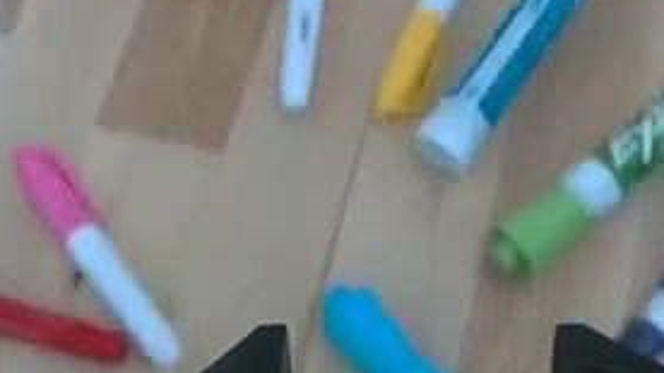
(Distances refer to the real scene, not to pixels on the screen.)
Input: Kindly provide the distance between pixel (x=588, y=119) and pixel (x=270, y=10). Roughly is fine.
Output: approximately 0.11 m
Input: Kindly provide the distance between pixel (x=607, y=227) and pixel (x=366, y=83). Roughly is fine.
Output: approximately 0.09 m
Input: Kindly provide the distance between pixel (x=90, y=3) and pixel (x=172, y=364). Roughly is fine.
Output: approximately 0.13 m
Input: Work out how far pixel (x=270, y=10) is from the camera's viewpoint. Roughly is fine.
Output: approximately 0.27 m
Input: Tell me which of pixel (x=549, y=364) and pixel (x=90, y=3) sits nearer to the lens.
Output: pixel (x=549, y=364)
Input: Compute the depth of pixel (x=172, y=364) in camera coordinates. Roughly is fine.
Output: approximately 0.23 m
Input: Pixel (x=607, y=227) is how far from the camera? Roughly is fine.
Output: approximately 0.23 m
